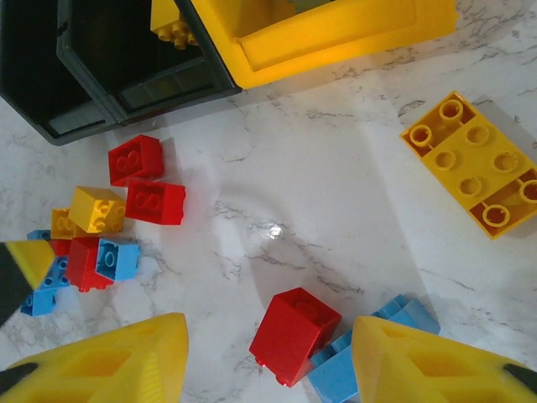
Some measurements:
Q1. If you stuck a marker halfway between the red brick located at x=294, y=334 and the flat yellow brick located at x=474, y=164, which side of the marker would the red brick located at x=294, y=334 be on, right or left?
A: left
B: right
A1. A: left

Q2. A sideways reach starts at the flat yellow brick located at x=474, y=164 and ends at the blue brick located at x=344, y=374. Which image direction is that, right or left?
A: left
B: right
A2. A: left

